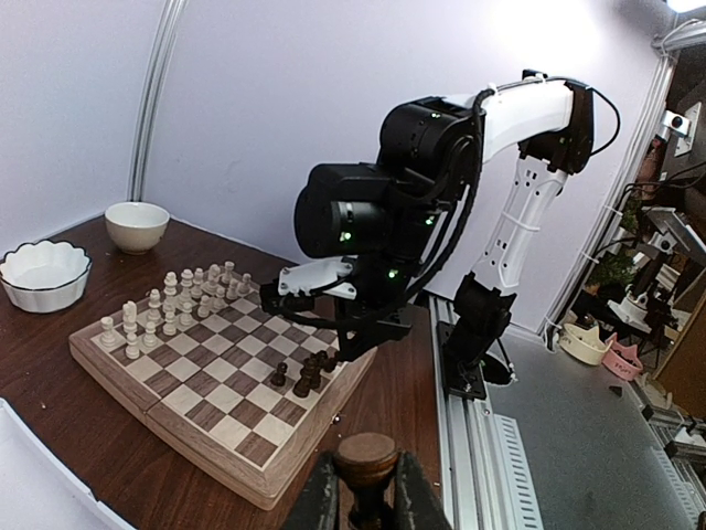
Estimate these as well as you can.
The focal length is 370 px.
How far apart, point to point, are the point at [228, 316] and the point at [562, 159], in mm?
Around 474mm, point to point.
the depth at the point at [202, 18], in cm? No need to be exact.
I'd say 62cm.
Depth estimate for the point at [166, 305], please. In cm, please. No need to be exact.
Around 42cm.
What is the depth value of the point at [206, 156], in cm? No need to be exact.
73cm or so.
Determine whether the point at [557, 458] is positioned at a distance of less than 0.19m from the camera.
No.
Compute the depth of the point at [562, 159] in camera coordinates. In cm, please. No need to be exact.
Its depth is about 41cm.
